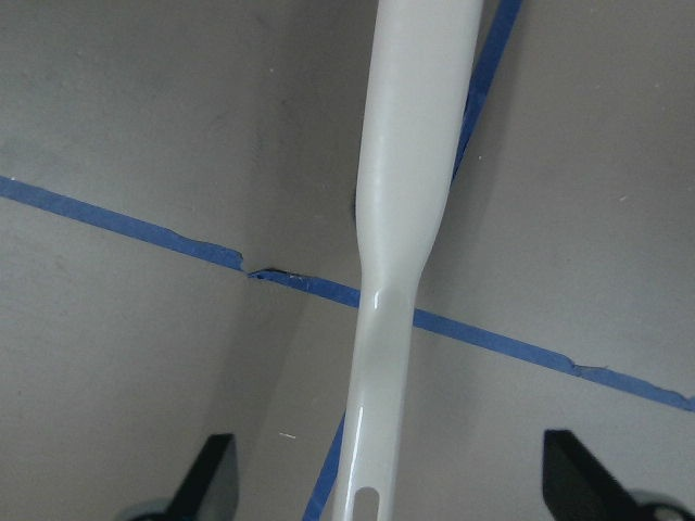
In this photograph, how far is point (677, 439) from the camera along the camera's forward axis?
29.9cm

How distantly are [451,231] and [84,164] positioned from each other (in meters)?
0.184

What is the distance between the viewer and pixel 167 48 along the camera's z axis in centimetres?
23.3

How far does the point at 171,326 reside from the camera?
0.267 m

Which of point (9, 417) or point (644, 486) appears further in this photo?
point (644, 486)

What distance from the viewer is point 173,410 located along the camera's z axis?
279 mm

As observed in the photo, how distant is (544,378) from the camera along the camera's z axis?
28.4 cm

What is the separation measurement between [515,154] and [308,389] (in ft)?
0.541

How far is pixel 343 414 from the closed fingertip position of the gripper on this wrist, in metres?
0.128

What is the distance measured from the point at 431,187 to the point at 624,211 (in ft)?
0.417

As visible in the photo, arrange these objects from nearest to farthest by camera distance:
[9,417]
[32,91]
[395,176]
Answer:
1. [395,176]
2. [32,91]
3. [9,417]

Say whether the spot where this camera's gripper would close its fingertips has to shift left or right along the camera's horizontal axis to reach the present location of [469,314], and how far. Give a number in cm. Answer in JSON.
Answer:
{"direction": "right", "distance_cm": 5.3}

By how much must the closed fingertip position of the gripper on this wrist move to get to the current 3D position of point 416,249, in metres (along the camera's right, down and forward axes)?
(0.015, -0.063, 0.042)

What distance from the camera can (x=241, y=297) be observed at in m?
0.265

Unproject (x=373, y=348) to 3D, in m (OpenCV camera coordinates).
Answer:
(0.009, 0.034, 0.196)

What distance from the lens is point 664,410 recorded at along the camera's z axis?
294 millimetres

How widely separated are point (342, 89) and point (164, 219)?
109 mm

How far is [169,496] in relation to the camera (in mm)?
294

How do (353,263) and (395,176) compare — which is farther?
(353,263)

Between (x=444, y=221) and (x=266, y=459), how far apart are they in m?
0.168

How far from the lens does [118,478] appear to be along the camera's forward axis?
0.289 meters

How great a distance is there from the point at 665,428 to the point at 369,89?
0.264m

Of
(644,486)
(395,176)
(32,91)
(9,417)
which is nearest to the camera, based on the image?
(395,176)

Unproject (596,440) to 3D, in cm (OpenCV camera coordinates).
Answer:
(14.6, 10.5, 29.6)

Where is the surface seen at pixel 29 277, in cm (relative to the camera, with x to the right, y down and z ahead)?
(-16.3, 0.8, 25.7)

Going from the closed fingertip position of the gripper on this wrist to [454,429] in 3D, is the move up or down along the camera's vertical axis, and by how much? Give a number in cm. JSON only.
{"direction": "down", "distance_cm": 3.8}

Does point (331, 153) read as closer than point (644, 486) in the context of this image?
Yes
